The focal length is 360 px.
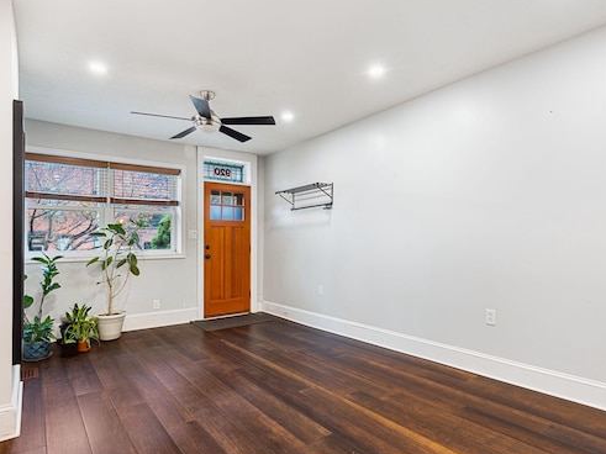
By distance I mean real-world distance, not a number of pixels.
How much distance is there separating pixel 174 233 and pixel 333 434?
3976 mm

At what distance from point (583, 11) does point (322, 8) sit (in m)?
1.69

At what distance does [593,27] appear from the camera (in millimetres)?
2476

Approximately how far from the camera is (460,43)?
8.85 ft

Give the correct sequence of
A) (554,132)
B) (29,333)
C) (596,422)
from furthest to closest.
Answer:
(29,333)
(554,132)
(596,422)

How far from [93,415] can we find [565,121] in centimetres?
395

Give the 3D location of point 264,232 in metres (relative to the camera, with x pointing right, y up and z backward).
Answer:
(-0.63, -0.10, -6.02)

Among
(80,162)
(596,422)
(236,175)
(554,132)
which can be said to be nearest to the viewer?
(596,422)

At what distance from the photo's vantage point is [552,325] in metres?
2.64

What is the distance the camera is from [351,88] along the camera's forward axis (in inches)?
137

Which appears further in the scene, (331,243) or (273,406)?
(331,243)

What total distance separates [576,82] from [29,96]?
16.0ft

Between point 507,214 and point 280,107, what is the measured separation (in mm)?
2514

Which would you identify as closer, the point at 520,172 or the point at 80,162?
the point at 520,172

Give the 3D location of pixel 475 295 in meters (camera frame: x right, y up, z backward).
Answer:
(1.53, -0.61, -3.11)

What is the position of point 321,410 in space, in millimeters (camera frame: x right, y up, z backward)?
(131, -1272, -2448)

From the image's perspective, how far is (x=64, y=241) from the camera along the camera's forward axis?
4.55 meters

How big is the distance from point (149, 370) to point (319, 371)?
154 centimetres

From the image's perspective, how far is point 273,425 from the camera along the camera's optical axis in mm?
2258

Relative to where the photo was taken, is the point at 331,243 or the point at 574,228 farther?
the point at 331,243

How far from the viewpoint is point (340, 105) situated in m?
3.91

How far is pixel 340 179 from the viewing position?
461 centimetres

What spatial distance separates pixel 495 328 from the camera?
9.73 ft
